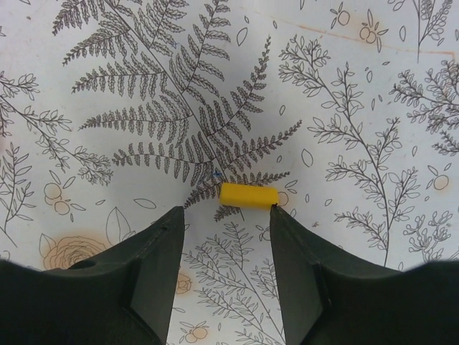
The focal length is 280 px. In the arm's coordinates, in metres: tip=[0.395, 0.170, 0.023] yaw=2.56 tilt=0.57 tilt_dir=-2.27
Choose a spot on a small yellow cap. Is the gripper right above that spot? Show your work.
Small yellow cap: at (238, 195)
Spot straight below the gripper: (226, 206)
Gap right in the image ≈ 0.006 m
Gap up in the image ≈ 0.007 m
Image right, in the arm's axes = (cos(yaw), sin(yaw)) = (cos(2.56), sin(2.56)) = (-0.836, 0.549)
Image up, in the arm's axes = (-sin(yaw), cos(yaw)) = (-0.549, -0.836)
Move = gap right × image right + gap up × image up = 0.006 × (-0.836, 0.549) + 0.007 × (-0.549, -0.836) = (-0.009, -0.003) m
Goal = tip + move = (0.395, 0.170) + (-0.009, -0.003) = (0.386, 0.167) m
Length of the move = √((-0.009)² + (-0.003)²) = 0.009 m
Lined up (within 0.02 m)? 0.009 < 0.02, so yes
